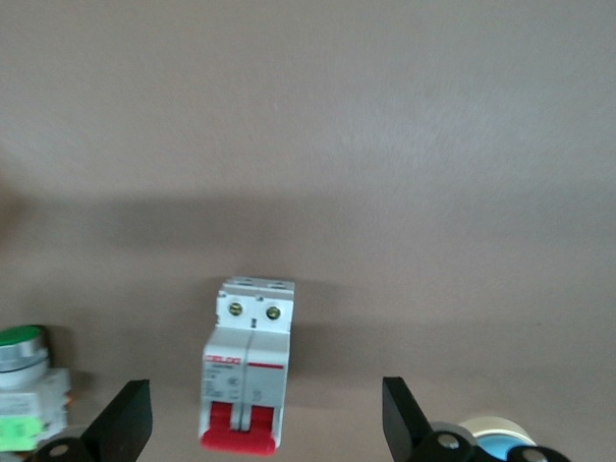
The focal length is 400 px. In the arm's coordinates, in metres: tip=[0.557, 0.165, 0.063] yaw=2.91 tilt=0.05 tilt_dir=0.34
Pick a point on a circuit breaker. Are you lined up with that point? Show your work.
Circuit breaker: at (247, 363)
Where the gripper would land: (267, 380)
Gap right in the image ≈ -0.008 m
Gap up in the image ≈ 0.006 m
Image right, in the arm's axes = (cos(yaw), sin(yaw)) = (cos(2.91), sin(2.91)) = (-0.973, 0.230)
Image up, in the arm's axes = (-sin(yaw), cos(yaw)) = (-0.230, -0.973)
Move = gap right × image right + gap up × image up = -0.008 × (-0.973, 0.230) + 0.006 × (-0.230, -0.973) = (0.006, -0.008) m
New position = tip + move = (0.557, 0.165) + (0.006, -0.008) = (0.563, 0.157) m
Distance to move = √(0.006² + (-0.008)²) = 0.010 m
Lined up (within 0.02 m)? 0.010 < 0.02, so yes
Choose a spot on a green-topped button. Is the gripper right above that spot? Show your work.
Green-topped button: at (13, 390)
Where the gripper would land: (267, 380)
Gap right in the image ≈ -0.143 m
Gap up in the image ≈ -0.026 m
Image right, in the arm's axes = (cos(yaw), sin(yaw)) = (cos(2.91), sin(2.91)) = (-0.973, 0.230)
Image up, in the arm's axes = (-sin(yaw), cos(yaw)) = (-0.230, -0.973)
Move = gap right × image right + gap up × image up = -0.143 × (-0.973, 0.230) + (-0.026) × (-0.230, -0.973) = (0.145, -0.008) m
New position = tip + move = (0.557, 0.165) + (0.145, -0.008) = (0.702, 0.157) m
Distance to move = √(0.145² + (-0.008)²) = 0.145 m
Lined up (within 0.02 m)? 0.145 ≥ 0.02, so no
